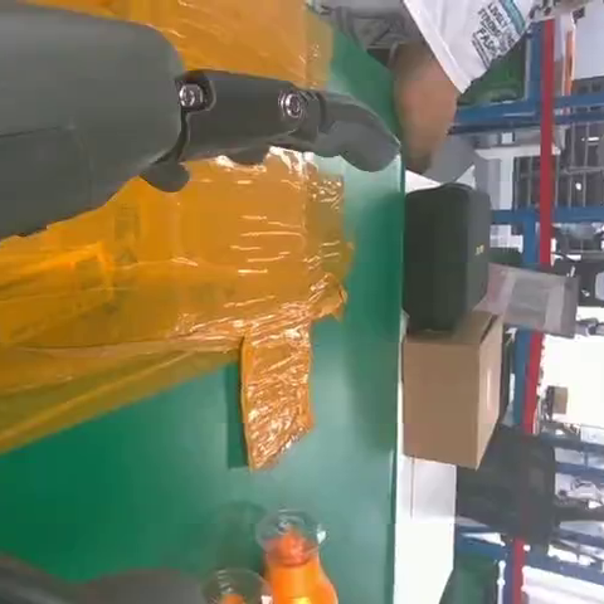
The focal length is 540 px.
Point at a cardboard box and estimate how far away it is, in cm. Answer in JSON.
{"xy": [451, 364], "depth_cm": 82.9}
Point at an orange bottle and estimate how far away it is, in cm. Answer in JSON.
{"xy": [292, 535], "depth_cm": 48.2}
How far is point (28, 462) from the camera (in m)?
0.277
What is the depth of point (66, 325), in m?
0.287
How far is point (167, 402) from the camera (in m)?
0.372
